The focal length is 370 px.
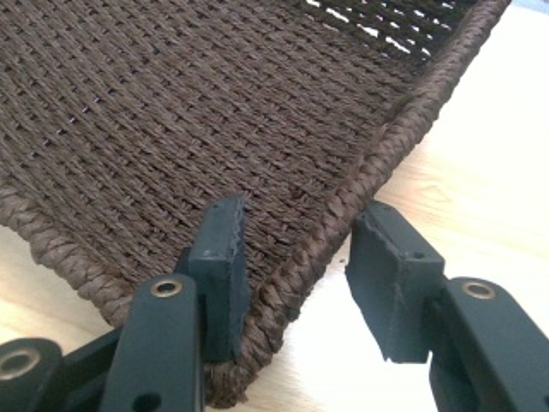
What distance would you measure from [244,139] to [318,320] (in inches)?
4.15

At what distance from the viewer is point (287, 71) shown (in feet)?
0.763

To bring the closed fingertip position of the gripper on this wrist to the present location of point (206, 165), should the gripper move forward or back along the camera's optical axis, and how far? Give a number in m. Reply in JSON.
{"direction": "forward", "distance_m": 0.083}

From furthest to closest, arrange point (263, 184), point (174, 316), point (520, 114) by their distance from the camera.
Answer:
point (520, 114)
point (263, 184)
point (174, 316)

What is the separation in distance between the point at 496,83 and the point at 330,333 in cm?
22.8

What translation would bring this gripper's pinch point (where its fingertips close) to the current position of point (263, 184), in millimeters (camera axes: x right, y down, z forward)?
(-12, -17, 80)

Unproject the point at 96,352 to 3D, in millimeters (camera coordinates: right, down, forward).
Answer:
(-30, 25, 61)

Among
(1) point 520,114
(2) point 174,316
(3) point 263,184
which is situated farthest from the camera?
(1) point 520,114

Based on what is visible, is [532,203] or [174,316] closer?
[174,316]

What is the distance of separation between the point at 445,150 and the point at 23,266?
27.1 centimetres

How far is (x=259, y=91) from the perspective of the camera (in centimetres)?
22.3

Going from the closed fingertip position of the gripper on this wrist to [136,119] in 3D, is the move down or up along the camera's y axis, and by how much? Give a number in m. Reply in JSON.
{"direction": "up", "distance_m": 0.055}

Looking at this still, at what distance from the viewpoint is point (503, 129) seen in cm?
26.3

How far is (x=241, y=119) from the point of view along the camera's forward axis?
0.696 feet

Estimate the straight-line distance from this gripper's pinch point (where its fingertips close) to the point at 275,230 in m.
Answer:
0.068

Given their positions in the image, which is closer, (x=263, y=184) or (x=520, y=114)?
(x=263, y=184)

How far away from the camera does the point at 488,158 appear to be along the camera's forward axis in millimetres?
251

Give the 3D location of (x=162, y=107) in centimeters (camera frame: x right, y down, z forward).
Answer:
(-6.5, -5.7, 21.3)

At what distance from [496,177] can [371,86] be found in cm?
10.2

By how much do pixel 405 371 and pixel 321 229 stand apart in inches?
5.23

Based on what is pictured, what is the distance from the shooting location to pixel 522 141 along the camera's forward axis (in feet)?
0.849

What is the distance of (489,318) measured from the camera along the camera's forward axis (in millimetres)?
62

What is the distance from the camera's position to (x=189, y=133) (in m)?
0.205

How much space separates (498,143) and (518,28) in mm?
129

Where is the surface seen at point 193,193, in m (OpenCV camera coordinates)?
(-0.041, -0.006, 0.187)

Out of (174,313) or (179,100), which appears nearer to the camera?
(174,313)

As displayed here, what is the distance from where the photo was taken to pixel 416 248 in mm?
76
